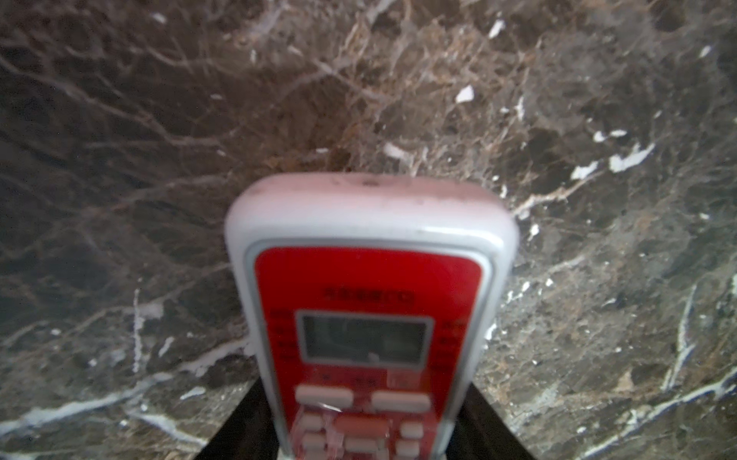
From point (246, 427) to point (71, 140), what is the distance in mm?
84

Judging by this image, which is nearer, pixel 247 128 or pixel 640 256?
pixel 247 128

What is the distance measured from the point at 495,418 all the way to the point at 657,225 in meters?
0.126

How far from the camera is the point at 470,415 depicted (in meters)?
0.064

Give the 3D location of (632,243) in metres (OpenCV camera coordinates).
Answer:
(0.126, 0.010, 0.119)

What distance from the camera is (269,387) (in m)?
0.066

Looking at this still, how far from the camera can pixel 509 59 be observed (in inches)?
3.36

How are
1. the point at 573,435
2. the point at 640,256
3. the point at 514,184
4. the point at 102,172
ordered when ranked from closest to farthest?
1. the point at 102,172
2. the point at 514,184
3. the point at 640,256
4. the point at 573,435

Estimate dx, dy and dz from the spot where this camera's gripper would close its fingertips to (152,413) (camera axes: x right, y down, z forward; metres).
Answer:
(-0.076, 0.016, 0.002)

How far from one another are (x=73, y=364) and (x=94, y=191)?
2.26 inches

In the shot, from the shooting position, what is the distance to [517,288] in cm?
11.3

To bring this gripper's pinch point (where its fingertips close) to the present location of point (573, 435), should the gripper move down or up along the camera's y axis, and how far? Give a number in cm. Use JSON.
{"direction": "down", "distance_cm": 6.7}

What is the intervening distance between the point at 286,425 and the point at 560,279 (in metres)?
0.123

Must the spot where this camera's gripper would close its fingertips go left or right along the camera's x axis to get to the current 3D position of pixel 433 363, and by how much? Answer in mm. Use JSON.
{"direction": "right", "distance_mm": 17}

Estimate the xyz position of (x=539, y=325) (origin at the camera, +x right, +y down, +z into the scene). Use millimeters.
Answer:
(85, 46, 122)

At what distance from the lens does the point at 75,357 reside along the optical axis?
0.279ft

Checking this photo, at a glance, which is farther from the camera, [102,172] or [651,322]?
[651,322]

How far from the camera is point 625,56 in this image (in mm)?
93

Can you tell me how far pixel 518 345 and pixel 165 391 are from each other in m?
0.149

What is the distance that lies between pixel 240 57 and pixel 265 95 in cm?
1.1

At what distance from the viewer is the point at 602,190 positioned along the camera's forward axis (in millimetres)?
107

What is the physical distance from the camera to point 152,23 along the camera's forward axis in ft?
0.215

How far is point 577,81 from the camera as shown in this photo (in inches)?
3.62

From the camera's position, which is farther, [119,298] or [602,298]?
[602,298]

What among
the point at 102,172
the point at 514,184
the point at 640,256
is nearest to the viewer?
the point at 102,172

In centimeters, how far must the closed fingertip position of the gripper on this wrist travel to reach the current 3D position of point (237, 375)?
4.6

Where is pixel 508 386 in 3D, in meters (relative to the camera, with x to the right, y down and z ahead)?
(0.075, 0.077, 0.129)
